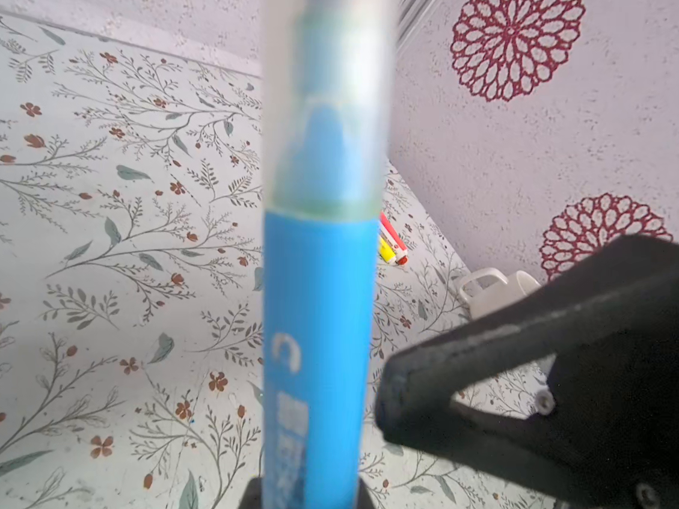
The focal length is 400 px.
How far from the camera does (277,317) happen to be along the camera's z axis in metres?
0.051

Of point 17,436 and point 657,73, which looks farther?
point 657,73

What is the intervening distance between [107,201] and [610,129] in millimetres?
696

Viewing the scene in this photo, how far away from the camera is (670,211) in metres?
0.615

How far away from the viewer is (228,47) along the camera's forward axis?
2.154 feet

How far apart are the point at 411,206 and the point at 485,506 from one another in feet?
1.502

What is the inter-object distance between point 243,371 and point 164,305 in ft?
0.275

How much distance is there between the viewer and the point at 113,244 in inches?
13.05

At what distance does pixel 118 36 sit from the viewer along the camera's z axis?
0.526 meters

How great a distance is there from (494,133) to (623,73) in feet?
0.624

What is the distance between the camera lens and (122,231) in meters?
0.343

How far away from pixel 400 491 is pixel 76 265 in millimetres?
332

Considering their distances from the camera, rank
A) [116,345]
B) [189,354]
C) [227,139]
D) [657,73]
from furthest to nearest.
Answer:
1. [657,73]
2. [227,139]
3. [189,354]
4. [116,345]

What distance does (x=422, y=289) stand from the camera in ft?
1.973

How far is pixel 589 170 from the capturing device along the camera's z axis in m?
0.670

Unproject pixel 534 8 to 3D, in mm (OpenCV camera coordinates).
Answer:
(315, -375, 697)

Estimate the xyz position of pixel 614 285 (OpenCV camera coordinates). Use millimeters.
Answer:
(60, 7, 94)

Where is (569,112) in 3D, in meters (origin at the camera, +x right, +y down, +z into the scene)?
(0.364, -0.211, 0.681)

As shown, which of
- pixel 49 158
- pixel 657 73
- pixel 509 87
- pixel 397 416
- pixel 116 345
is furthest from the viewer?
pixel 509 87

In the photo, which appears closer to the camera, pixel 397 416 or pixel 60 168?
pixel 397 416

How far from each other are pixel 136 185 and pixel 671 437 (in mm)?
409

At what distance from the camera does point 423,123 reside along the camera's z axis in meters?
0.835

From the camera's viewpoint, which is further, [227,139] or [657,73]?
[657,73]
